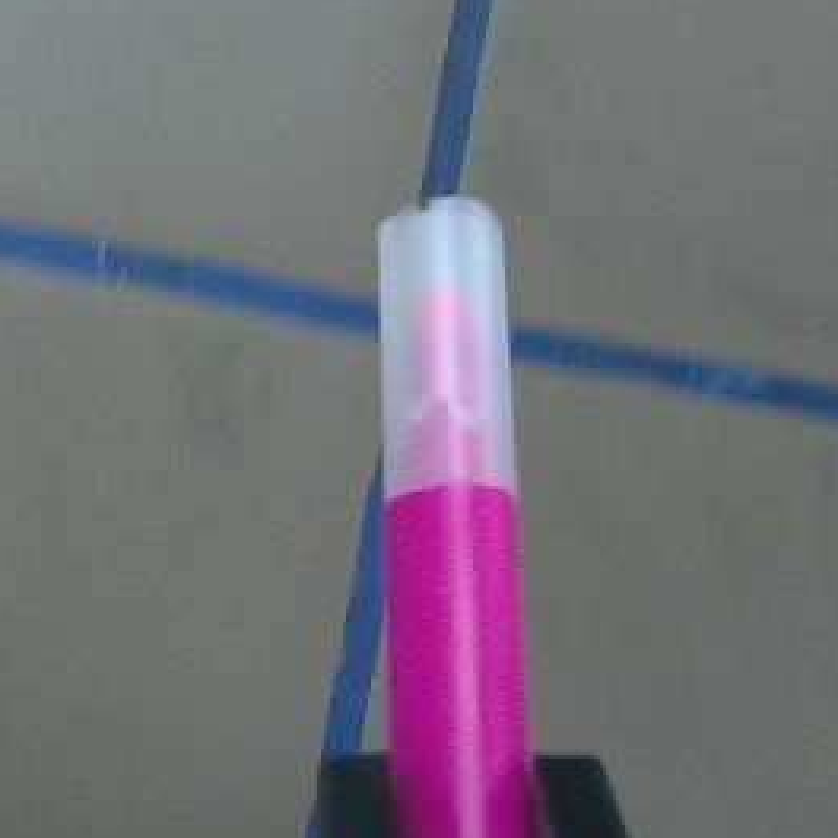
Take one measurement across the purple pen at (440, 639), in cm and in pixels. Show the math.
Real size ≈ 1.3 cm
Edge pixels: (390, 641), (520, 636)
Size in pixels = √((520 - 390)² + (641 - 636)²) = 130 px
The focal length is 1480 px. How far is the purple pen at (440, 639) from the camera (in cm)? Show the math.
Distance from the camera = focal length × real size / size in pixels = 1480 × 1.3 / 130 = 14.8 cm
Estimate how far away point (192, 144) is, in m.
0.39
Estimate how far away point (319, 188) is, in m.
0.39
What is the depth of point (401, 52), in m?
0.40
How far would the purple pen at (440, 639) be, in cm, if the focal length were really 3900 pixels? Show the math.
Distance from the camera = focal length × real size / size in pixels = 3900 × 1.3 / 130 = 39.0 cm
